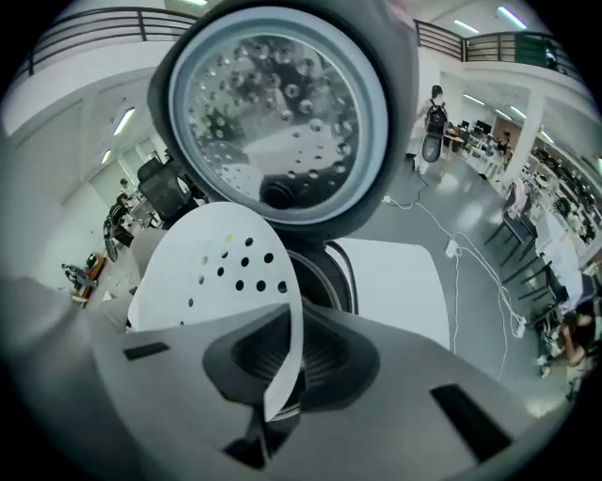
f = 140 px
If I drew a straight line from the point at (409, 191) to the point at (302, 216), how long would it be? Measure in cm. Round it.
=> 222 cm.
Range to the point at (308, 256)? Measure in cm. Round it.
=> 22 cm.
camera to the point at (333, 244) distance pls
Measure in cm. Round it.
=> 25 cm.
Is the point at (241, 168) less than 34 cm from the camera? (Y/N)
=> Y.
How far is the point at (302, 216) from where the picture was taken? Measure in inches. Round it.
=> 7 in.
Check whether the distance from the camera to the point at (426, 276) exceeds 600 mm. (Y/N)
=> N.
